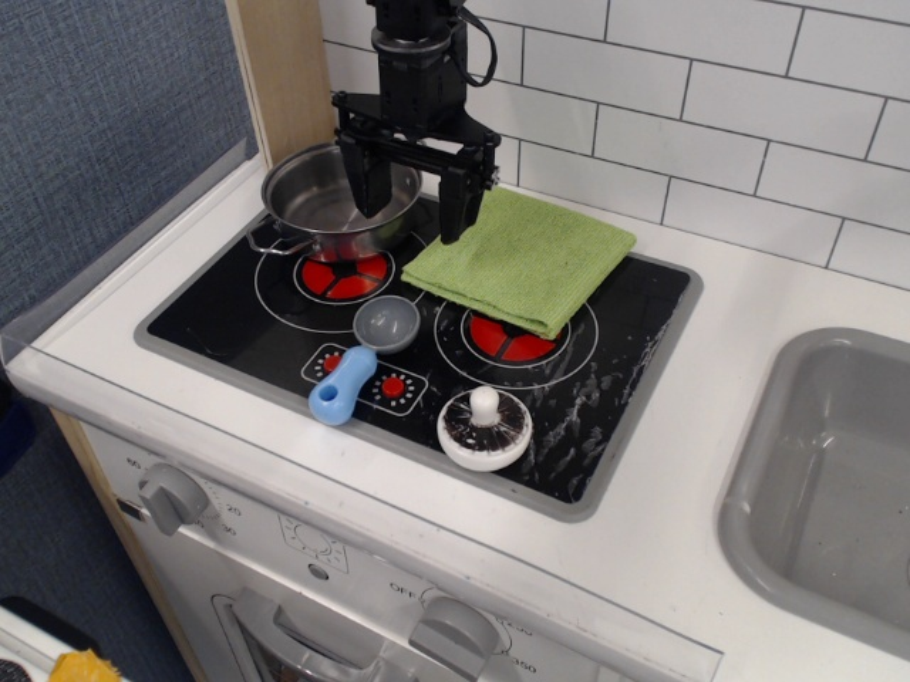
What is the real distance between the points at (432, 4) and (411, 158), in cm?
8.6
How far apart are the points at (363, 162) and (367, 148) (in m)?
0.008
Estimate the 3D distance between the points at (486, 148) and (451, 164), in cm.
2.6
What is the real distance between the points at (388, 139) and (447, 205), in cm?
5.2
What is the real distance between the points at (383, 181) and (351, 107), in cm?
5.4
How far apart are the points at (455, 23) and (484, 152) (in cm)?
6.9
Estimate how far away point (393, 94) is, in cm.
44.6
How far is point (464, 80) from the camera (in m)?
0.469
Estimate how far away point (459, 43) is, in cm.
45.1
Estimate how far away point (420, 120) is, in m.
0.447
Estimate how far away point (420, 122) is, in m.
0.448
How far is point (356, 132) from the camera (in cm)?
47.8
